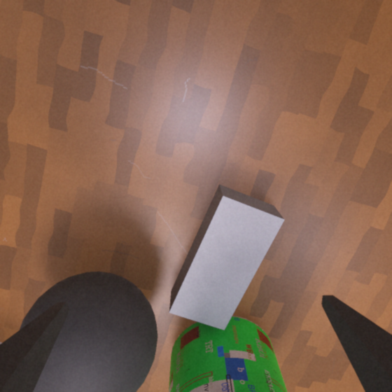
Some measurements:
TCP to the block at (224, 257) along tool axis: 0.04 metres.
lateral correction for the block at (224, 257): Right.
